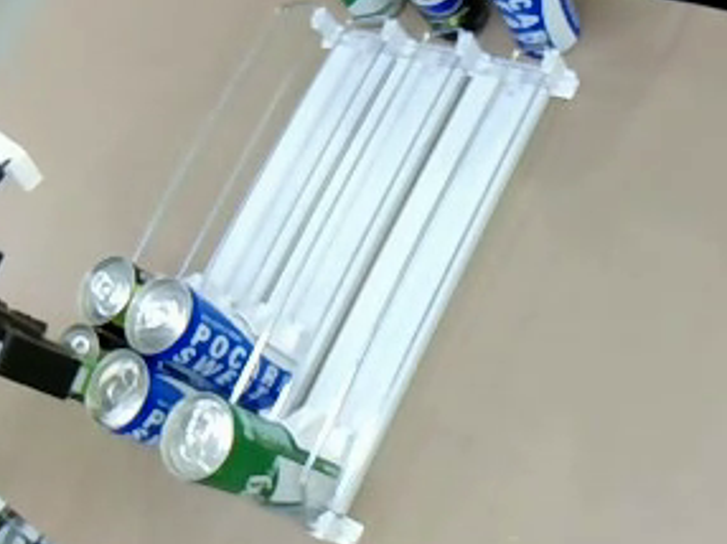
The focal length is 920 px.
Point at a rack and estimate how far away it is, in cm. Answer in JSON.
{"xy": [336, 237], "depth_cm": 69.4}
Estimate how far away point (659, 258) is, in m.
0.606
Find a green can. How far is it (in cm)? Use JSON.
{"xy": [219, 446], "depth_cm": 50.3}
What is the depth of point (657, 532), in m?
0.548
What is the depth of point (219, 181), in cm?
76.2
